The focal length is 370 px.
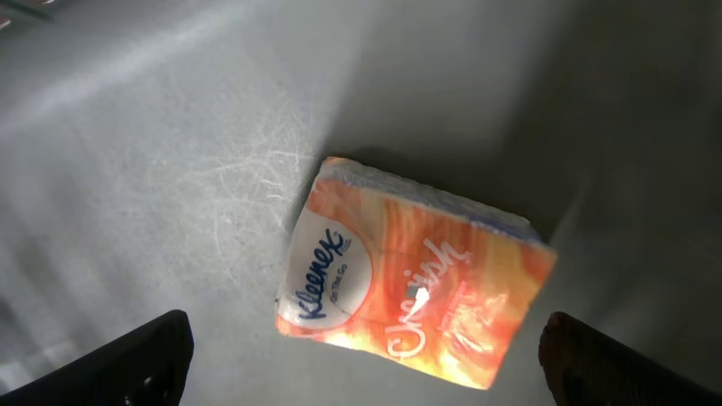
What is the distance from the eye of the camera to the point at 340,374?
146mm

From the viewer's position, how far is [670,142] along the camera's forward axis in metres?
0.12

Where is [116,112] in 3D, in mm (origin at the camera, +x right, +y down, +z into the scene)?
(-84, -31, 123)

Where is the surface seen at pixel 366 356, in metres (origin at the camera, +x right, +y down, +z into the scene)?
(0.001, 0.060, 0.143)

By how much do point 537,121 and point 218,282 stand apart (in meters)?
0.12

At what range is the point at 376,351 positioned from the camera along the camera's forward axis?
0.11 metres

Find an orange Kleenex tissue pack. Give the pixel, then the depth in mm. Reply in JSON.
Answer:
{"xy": [417, 276], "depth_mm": 104}

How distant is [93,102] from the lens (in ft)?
0.40

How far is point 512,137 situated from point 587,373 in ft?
0.23

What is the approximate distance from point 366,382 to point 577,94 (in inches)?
5.07

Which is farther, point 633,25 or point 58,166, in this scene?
point 58,166

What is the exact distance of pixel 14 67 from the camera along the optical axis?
0.12 metres

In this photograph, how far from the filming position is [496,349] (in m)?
0.11

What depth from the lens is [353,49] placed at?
11.3cm

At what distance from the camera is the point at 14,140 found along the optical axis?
127 millimetres

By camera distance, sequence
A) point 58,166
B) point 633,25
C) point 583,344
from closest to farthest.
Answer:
point 583,344, point 633,25, point 58,166

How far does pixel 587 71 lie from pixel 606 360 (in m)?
0.08

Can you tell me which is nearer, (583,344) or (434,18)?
(583,344)
